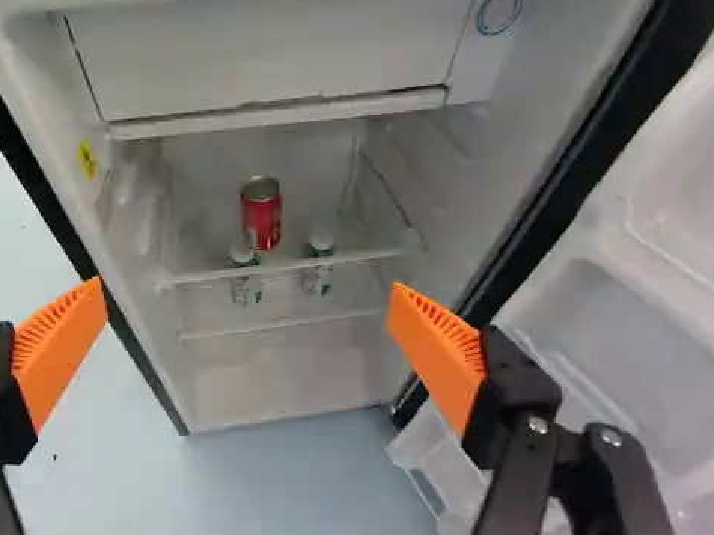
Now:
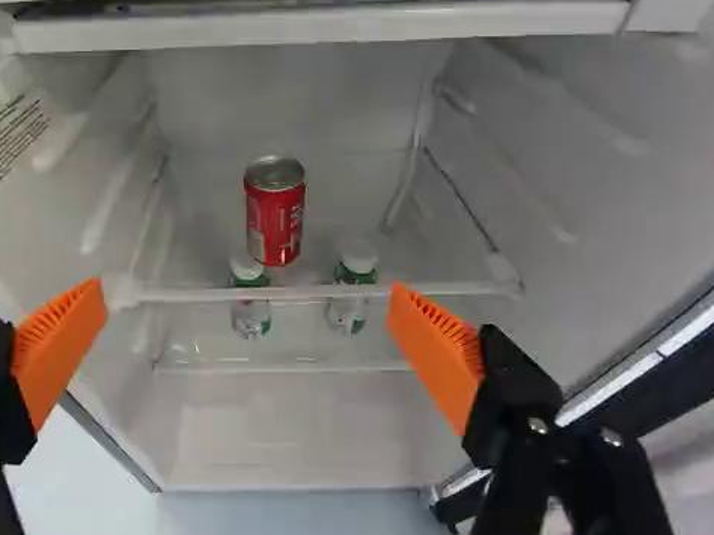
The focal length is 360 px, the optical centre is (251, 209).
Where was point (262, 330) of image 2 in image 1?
[256, 298]
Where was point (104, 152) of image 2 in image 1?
[143, 184]
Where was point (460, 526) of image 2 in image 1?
[408, 424]
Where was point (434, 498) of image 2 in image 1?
[392, 410]
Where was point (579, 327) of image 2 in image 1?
[453, 268]
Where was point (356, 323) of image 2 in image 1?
[324, 287]
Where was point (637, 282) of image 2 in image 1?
[474, 238]
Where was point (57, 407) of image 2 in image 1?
[94, 383]
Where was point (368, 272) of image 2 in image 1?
[328, 248]
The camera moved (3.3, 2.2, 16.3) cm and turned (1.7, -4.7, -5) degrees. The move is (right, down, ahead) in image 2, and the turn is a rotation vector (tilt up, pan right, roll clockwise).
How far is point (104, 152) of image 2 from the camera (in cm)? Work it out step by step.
Match in image 1: (143, 184)
Lens distortion: small
Corrected for the turn = (143, 184) rotated by (-1.7, 4.7, 5) degrees = (177, 187)
Disparity in x = 177 − 104 = 73 px
Pixels from centre = 177 − 251 = -74 px
Depth = (focal length × move right − pixels from centre × move ahead) / disparity = (360 × 3.3 − (-74) × 16.3) / 73 = (1188 − (-1206.2)) / 73 = 2394.2 / 73 = 32.8 cm
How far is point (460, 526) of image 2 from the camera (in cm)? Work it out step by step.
Match in image 1: (408, 424)
Lens distortion: too large to triangulate
Depth ≈ 49.9 cm
